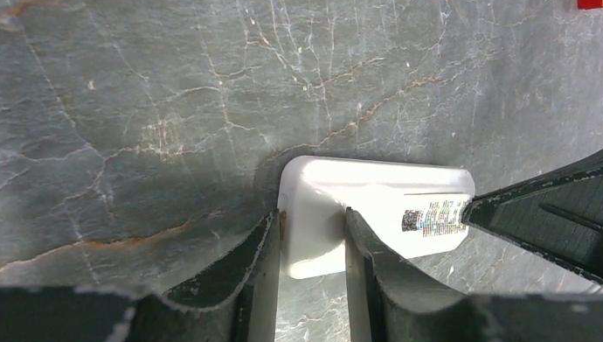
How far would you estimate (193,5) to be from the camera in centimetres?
11.9

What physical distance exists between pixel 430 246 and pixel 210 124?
0.411ft

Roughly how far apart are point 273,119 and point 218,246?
52mm

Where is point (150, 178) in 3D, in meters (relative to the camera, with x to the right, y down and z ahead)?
(-0.047, 0.002, 0.121)

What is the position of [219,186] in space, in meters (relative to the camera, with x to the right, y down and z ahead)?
(-0.029, 0.006, 0.137)

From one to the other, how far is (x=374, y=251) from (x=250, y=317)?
3.8cm

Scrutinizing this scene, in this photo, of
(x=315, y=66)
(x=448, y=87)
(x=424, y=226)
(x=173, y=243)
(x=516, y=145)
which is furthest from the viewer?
(x=516, y=145)

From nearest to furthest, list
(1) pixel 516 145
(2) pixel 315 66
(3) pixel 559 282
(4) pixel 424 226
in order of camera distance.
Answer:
(2) pixel 315 66, (4) pixel 424 226, (1) pixel 516 145, (3) pixel 559 282

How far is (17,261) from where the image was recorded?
0.104m

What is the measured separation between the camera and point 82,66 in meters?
0.105

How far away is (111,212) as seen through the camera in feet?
0.380

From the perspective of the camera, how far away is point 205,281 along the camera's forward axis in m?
0.081

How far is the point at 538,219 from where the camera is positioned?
0.181 metres

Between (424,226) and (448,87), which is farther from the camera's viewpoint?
(448,87)

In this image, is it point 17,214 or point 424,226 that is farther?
point 424,226

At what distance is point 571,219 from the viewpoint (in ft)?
0.578

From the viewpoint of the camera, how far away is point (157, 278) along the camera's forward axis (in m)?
0.128

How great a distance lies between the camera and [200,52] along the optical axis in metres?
0.123

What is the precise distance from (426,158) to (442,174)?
0.025 metres

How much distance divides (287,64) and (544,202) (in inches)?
5.60

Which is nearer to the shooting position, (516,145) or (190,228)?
(190,228)

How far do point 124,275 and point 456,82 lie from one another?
197 mm

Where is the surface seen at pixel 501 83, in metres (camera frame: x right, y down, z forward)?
(0.138, -0.061, 0.253)
